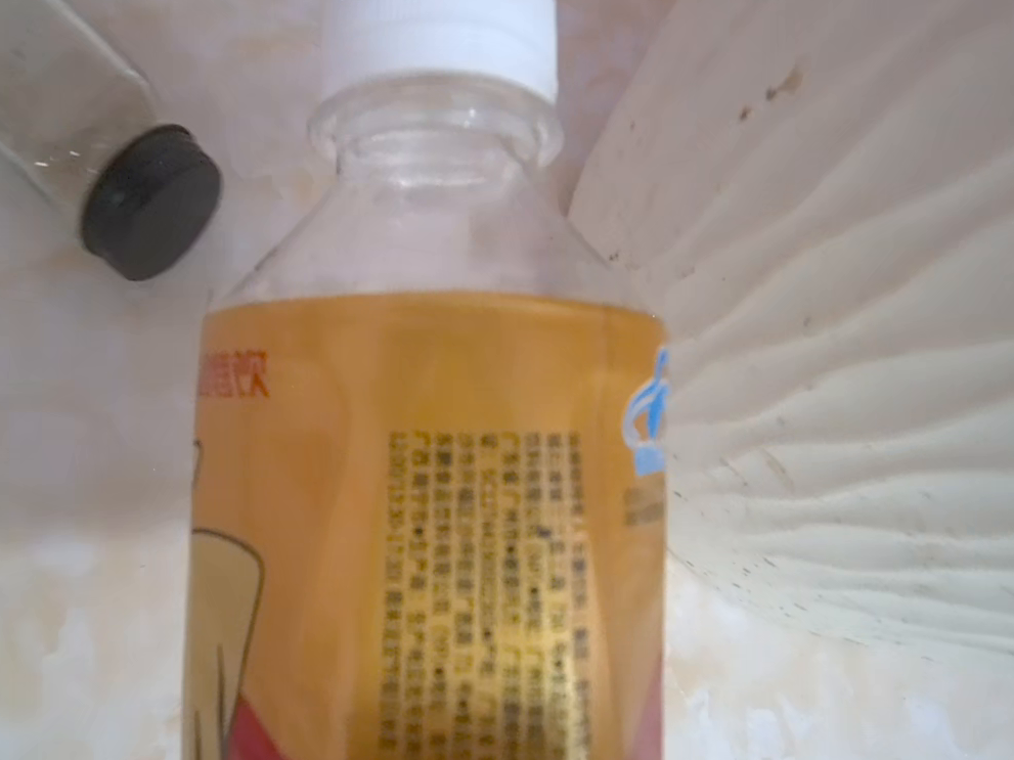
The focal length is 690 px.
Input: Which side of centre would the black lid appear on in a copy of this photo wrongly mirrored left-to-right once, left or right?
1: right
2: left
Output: 1
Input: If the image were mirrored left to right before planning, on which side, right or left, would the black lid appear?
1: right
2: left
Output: 1
